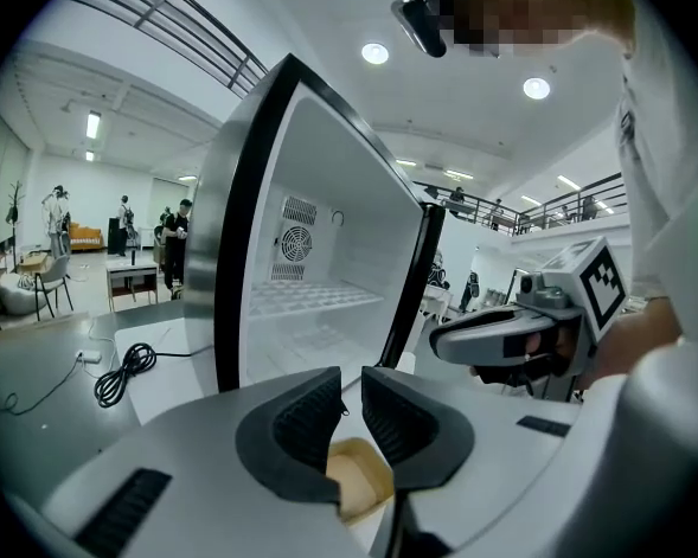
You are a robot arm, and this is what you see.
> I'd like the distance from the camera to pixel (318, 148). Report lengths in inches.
8.2 in
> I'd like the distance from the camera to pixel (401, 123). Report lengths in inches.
147.7 in
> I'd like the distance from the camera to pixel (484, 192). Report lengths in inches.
180.0 in
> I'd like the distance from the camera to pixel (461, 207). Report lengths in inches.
178.1 in
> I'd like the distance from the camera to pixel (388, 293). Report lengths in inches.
17.9 in
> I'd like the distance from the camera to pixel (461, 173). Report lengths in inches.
179.6 in
